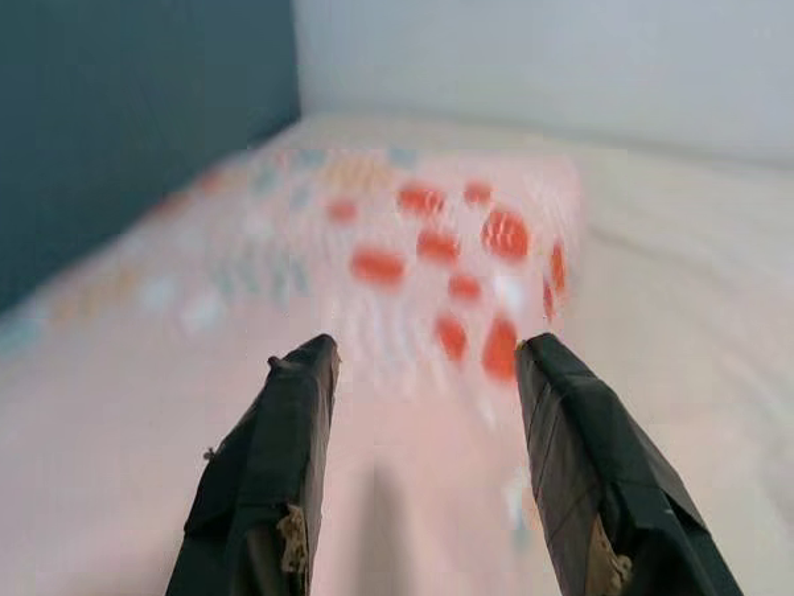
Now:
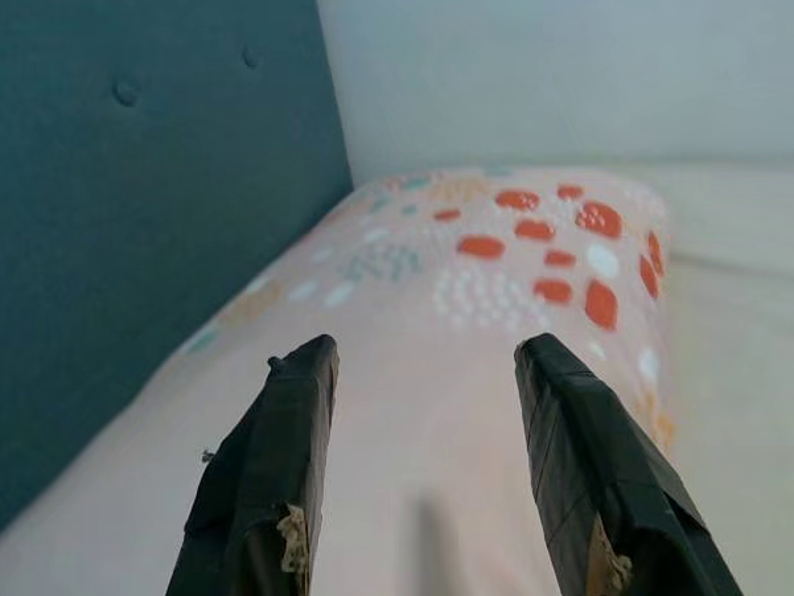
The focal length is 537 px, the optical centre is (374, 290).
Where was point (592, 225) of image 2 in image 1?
[497, 243]
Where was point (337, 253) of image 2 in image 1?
[210, 248]
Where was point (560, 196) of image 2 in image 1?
[468, 199]
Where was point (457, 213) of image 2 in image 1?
[354, 210]
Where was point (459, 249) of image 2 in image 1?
[353, 264]
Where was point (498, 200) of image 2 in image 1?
[401, 196]
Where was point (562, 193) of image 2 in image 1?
[469, 195]
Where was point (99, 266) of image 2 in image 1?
out of view
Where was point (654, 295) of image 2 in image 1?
[549, 323]
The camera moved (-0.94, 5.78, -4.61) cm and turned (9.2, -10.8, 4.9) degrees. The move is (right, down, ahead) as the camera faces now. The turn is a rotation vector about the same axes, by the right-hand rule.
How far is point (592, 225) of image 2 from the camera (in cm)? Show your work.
Match in image 1: (497, 243)
Lens distortion: small
Corrected for the turn = (497, 243) rotated by (-9.2, 10.8, -4.9) degrees = (608, 314)
Parallax in y = 314 − 225 = 89 px
Pixels from centre = 314 − 290 = 24 px
Depth = (focal length × move down − pixels from centre × move ahead) / parallax = (537 × 5.78 − 24 × (-4.61)) / 89 = (3103.86 − (-110.64)) / 89 = 3214.5 / 89 = 36.1 cm
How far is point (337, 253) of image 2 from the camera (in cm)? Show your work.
Match in image 1: (210, 248)
Lens distortion: small
Corrected for the turn = (210, 248) rotated by (-9.2, 10.8, -4.9) degrees = (316, 344)
Parallax in y = 344 − 253 = 91 px
Pixels from centre = 344 − 290 = 54 px
Depth = (focal length × move down − pixels from centre × move ahead) / parallax = (537 × 5.78 − 54 × (-4.61)) / 91 = (3103.86 − (-248.94)) / 91 = 3352.8 / 91 = 36.8 cm
